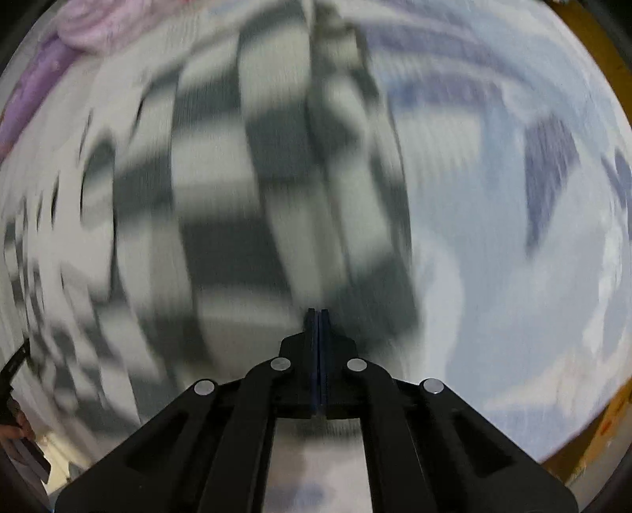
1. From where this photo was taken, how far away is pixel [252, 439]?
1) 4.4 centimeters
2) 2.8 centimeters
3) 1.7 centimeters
1
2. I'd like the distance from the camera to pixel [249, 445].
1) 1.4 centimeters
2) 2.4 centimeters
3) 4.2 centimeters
3
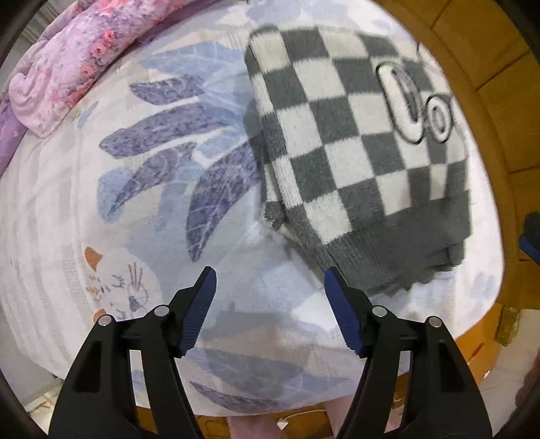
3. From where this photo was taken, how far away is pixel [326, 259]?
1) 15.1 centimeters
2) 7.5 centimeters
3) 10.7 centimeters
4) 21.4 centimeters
4
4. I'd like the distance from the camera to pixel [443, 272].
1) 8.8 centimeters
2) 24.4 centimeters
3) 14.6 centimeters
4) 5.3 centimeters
2
